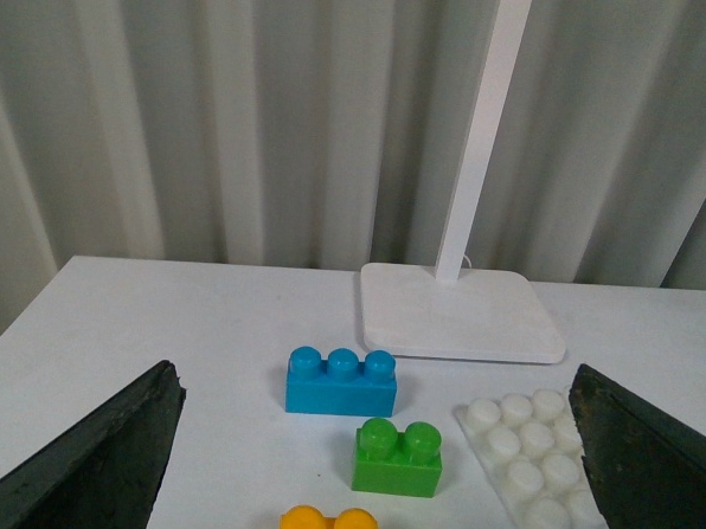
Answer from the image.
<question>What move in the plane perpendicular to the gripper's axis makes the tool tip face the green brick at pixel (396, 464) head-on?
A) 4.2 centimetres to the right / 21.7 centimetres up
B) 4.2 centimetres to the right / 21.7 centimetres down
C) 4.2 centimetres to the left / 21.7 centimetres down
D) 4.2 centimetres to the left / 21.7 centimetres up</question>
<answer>B) 4.2 centimetres to the right / 21.7 centimetres down</answer>
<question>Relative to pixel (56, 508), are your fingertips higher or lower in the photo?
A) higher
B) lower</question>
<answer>A) higher</answer>
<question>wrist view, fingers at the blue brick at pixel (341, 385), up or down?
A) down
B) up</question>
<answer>A) down</answer>
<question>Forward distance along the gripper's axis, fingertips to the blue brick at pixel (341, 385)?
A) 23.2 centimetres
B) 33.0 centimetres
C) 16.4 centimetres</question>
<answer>A) 23.2 centimetres</answer>
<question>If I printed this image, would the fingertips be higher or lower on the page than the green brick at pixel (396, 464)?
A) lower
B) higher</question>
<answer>B) higher</answer>
